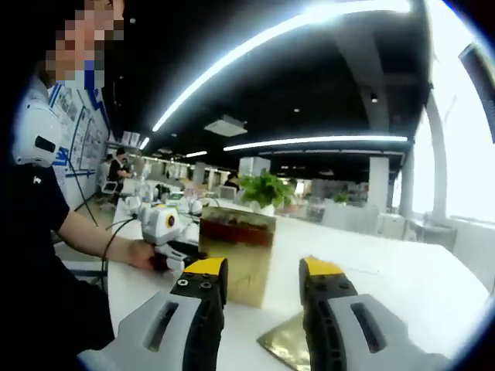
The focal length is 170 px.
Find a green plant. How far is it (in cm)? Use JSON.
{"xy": [265, 188], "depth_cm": 97.8}
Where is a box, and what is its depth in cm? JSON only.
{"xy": [234, 235], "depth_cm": 24.0}
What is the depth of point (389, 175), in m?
4.499
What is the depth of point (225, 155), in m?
5.489
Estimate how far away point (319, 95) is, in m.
2.643
